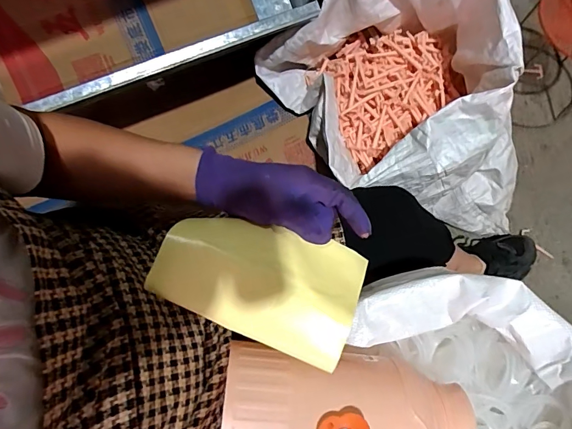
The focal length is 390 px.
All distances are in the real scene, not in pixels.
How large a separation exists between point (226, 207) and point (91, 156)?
0.152 metres

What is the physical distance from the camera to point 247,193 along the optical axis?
1.238 ft

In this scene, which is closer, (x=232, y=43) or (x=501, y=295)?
(x=501, y=295)

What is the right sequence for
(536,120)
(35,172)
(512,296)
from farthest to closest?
(536,120)
(512,296)
(35,172)

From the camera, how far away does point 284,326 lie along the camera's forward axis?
1.167 ft

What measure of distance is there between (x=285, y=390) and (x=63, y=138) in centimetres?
33.2

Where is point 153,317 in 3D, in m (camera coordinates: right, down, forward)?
(-0.124, 0.097, 0.367)

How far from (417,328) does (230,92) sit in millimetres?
736

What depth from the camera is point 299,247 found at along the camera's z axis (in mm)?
381

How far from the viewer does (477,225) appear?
984 mm

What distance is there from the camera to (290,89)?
0.907 m

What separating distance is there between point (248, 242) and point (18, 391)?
20.7 cm

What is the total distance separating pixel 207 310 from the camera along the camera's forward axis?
1.175 feet

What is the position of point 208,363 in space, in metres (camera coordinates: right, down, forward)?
(-0.084, 0.160, 0.421)

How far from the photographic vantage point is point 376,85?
80.1 cm

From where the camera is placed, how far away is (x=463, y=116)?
0.655 metres

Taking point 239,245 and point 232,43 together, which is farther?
point 232,43

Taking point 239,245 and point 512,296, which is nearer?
point 239,245

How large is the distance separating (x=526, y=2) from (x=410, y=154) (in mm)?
940

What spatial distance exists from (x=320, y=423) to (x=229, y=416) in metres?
0.078

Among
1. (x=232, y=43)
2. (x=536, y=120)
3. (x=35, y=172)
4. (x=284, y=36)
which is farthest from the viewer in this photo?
(x=536, y=120)

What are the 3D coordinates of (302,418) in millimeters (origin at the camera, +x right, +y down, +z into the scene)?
(14, 178, 342)

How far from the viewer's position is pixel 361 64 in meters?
0.832
